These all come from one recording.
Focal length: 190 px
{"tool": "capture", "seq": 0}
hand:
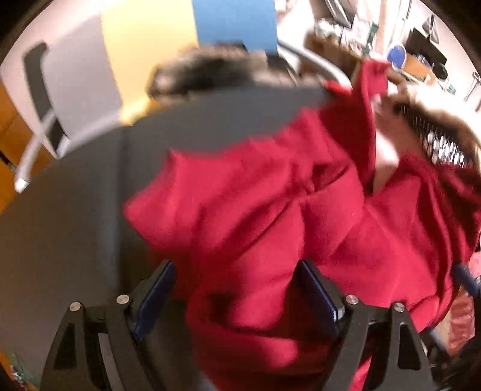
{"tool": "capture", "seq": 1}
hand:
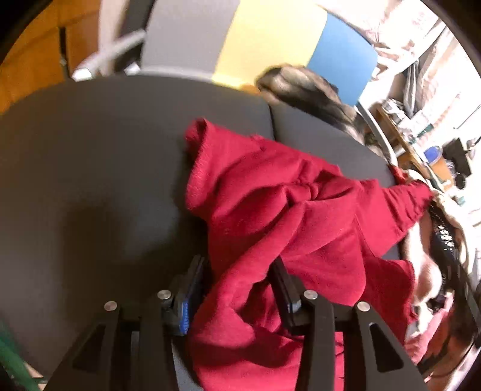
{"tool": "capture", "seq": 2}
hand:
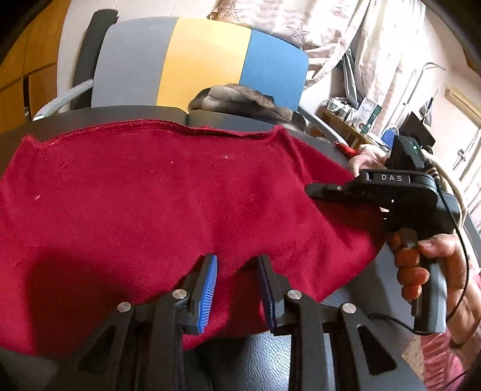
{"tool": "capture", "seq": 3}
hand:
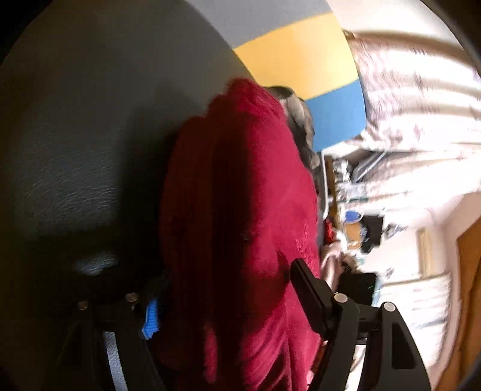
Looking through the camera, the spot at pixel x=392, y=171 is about 117.7 cm away.
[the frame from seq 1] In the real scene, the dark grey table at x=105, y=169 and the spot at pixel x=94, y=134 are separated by 7.6 cm, point to point.
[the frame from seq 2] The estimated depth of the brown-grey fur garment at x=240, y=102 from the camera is 65.7 cm.
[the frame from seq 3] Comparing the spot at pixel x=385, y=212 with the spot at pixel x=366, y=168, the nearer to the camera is the spot at pixel x=366, y=168.
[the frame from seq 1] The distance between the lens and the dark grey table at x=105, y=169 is 18.1 cm.
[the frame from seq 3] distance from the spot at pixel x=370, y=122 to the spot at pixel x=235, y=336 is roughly 133.6 cm
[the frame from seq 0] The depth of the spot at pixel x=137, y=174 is 17.9 cm.
